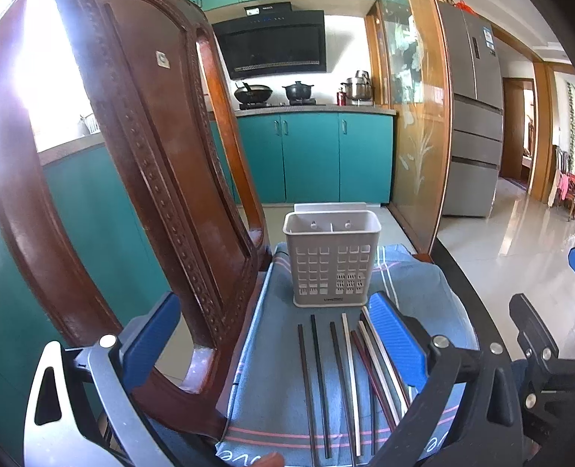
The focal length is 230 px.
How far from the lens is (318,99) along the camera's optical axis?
1.827 meters

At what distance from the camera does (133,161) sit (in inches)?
5.93

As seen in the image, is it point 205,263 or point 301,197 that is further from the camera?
point 301,197

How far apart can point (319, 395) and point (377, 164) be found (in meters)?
1.685

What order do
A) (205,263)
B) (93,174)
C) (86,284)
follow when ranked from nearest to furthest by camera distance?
1. (86,284)
2. (205,263)
3. (93,174)

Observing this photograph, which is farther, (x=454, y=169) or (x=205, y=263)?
(x=454, y=169)

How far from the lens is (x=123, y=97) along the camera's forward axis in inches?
5.07

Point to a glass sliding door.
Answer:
(415, 138)

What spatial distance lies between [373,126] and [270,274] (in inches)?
58.71

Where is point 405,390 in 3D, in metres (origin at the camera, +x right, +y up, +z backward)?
(0.165, -0.214, -0.228)

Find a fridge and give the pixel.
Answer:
(474, 116)

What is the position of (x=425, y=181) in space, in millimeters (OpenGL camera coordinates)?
(802, 293, -1131)

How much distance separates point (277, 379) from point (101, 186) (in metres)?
0.724

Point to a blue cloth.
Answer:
[276,392]

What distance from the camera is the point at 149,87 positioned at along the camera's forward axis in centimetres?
16.2

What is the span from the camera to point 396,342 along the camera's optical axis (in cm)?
8.0

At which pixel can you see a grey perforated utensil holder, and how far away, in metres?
(332, 265), 0.354 metres

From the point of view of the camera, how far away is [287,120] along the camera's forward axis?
1511mm

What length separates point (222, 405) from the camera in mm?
220

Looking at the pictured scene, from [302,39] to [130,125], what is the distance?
1.968 meters

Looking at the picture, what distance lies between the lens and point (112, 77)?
4.45 inches
